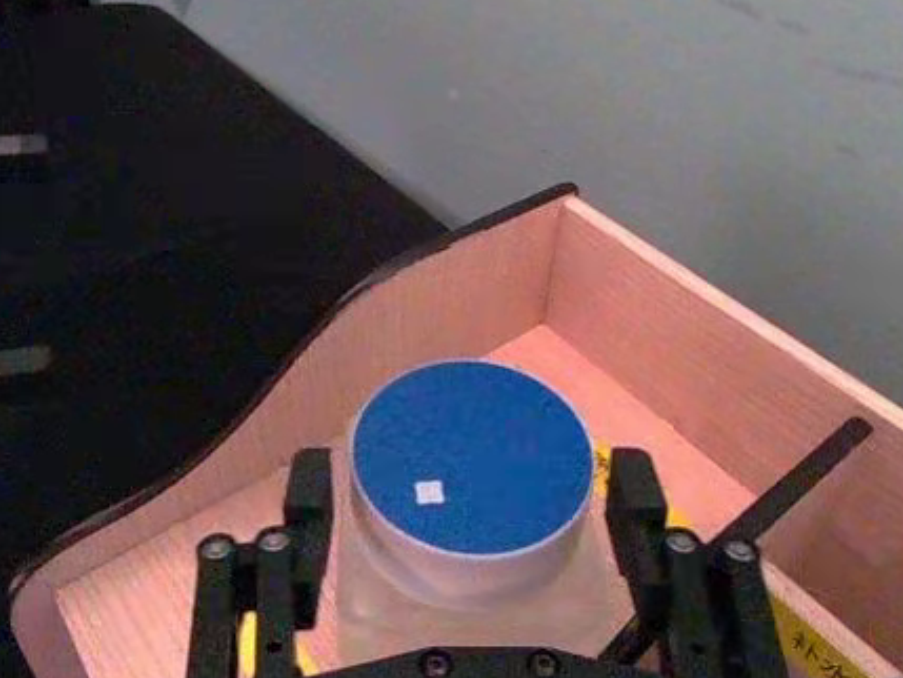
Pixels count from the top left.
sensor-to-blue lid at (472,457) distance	14.8 centimetres
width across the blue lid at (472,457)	4.2 centimetres
